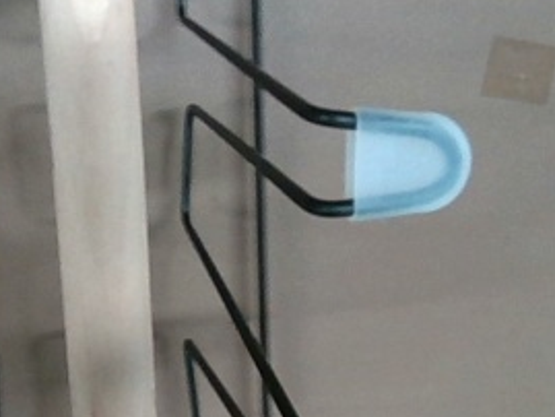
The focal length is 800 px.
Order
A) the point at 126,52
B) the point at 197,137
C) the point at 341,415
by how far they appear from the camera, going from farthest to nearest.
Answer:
the point at 341,415 → the point at 197,137 → the point at 126,52

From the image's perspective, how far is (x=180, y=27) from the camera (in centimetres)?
28.7

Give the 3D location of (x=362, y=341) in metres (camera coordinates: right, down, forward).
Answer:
(0.035, 0.056, 0.342)

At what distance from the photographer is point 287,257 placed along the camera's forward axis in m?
0.323

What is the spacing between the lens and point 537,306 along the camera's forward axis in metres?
0.361

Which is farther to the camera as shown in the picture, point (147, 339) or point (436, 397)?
point (436, 397)

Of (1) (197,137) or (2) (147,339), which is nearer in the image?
(2) (147,339)

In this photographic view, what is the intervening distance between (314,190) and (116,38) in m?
0.210

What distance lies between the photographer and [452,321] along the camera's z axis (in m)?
0.352

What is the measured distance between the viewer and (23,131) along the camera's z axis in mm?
281

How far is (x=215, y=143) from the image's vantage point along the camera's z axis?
30.3 centimetres

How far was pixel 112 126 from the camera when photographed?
0.114 metres

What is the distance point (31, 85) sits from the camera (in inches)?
10.93

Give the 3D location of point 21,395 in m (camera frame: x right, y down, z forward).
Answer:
(-0.101, 0.074, 0.306)

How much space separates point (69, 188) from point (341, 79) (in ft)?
0.678

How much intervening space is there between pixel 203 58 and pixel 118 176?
18.3 cm

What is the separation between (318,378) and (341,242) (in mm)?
60

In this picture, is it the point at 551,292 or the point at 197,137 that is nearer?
the point at 197,137

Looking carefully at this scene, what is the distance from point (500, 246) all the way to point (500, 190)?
24 millimetres

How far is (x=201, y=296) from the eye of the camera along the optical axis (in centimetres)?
31.6

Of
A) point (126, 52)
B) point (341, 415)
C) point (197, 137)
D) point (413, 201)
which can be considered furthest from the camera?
point (341, 415)

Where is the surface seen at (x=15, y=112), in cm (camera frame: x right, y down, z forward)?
(-9.4, -3.5, 27.8)

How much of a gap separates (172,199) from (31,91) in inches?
2.58
